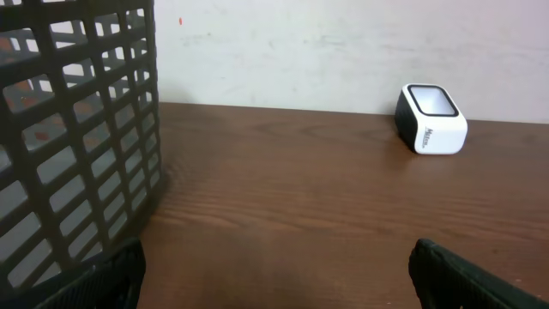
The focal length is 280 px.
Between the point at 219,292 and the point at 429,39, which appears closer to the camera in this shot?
the point at 219,292

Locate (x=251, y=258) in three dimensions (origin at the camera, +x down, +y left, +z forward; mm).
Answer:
(105, 25, 282)

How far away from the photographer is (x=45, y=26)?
0.456ft

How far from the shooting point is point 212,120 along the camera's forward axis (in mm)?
535

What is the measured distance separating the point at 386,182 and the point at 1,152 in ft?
1.298

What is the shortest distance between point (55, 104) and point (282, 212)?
24.8cm

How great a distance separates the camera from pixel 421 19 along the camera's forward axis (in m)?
0.493

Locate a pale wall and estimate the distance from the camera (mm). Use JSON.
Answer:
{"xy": [299, 43], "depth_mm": 513}

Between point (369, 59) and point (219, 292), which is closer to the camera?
point (219, 292)

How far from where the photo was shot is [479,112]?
59.4 cm

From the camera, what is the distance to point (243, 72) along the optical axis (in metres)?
0.541

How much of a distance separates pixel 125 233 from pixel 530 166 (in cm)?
59.8

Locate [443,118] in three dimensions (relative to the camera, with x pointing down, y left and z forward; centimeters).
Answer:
(-5.9, -26.6, 44.1)

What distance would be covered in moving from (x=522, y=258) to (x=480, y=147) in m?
0.261

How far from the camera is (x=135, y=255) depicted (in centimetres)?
9.2

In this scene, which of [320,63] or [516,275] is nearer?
[516,275]

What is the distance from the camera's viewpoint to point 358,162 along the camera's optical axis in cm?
43.8

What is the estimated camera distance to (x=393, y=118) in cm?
58.1
